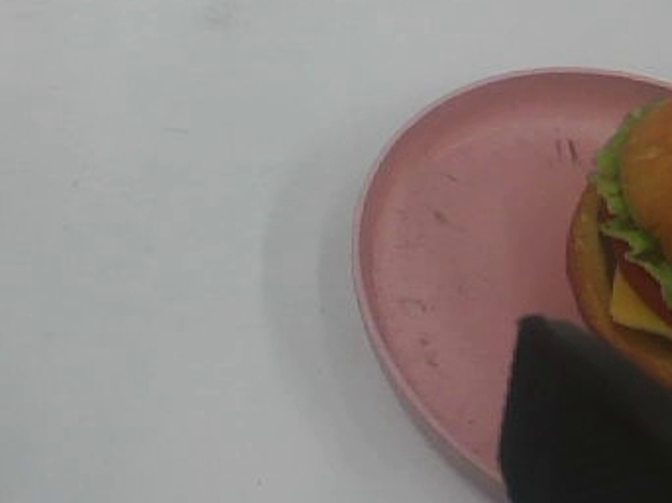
Straight-line distance, pixel <476, 401> to pixel <423, 417>? (in m) Just the number.

0.029

Straight-line distance, pixel <378, 207> to pixel <246, 30>? (in m) Just the number.

0.138

Straight-line distance, pixel <187, 340> to pixel <596, 134>? (in m) Just the number.

0.206

What distance is pixel <580, 93> from the camera at? (in m) Just the number.

0.453

